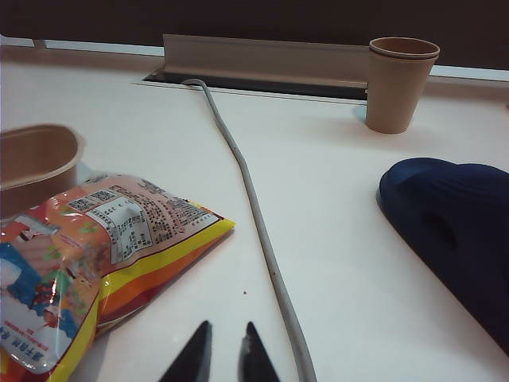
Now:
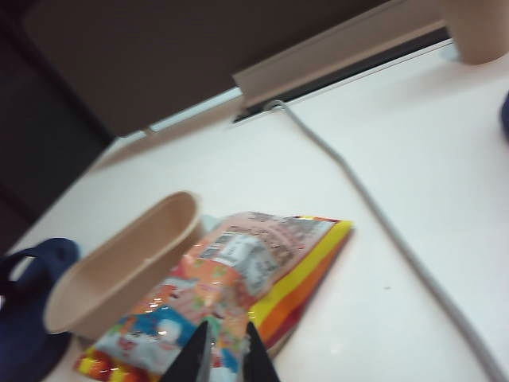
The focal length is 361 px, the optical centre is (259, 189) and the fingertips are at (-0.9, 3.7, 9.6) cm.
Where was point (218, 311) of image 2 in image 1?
[73, 269]
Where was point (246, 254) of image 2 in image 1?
[125, 219]
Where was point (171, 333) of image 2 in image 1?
[5, 276]
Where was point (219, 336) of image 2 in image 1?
[64, 295]
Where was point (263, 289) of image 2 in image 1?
[128, 260]
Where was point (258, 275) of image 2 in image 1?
[128, 245]
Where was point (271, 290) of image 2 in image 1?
[135, 264]
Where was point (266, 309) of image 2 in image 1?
[121, 281]
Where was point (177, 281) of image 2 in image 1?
[33, 222]
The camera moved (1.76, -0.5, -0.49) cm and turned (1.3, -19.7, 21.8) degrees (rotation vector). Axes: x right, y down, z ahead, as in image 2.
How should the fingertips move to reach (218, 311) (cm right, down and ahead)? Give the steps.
Match in image 1: (73, 269)
Lens distortion: small
Corrected for the turn = (73, 269) rotated by (-1.3, 19.7, -21.8) degrees = (247, 306)
Parallax in x = 247 - 218 = 29 px
Pixels from centre = 247 - 259 = -12 px
Depth = (focal length * move right - pixels from centre * move ahead) / parallax = (361 * 1.76 - (-12) * (-0.49)) / 29 = (635.36 - 5.88) / 29 = 629.48 / 29 = 21.7 cm
Right of the camera = (x - centre x) * depth / focal length = (218 - 259) * 21.7 / 361 = -2.5 cm
Down from the camera = (y - centre y) * depth / focal length = (311 - 189) * 21.7 / 361 = 7.3 cm
Offset = (right, down, depth) - fingertips = (-2.5, 7.3, 21.7) - (-0.9, 3.7, 9.6) = (-1.6, 3.6, 12.1) cm
Would closing now pinch that exact spot? no
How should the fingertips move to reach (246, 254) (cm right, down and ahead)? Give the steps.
Match in image 1: (125, 219)
Lens distortion: small
Corrected for the turn = (125, 219) rotated by (-1.3, 19.7, -21.8) degrees = (273, 248)
Parallax in x = 273 - 246 = 27 px
Pixels from centre = 273 - 259 = 14 px
Depth = (focal length * move right - pixels from centre * move ahead) / parallax = (361 * 1.76 - 14 * (-0.49)) / 27 = (635.36 - (-6.86)) / 27 = 642.22 / 27 = 23.8 cm
Right of the camera = (x - centre x) * depth / focal length = (246 - 259) * 23.8 / 361 = -0.9 cm
Down from the camera = (y - centre y) * depth / focal length = (254 - 189) * 23.8 / 361 = 4.3 cm
Offset = (right, down, depth) - fingertips = (-0.9, 4.3, 23.8) - (-0.9, 3.7, 9.6) = (0.0, 0.6, 14.2) cm
Would closing now pinch that exact spot? no
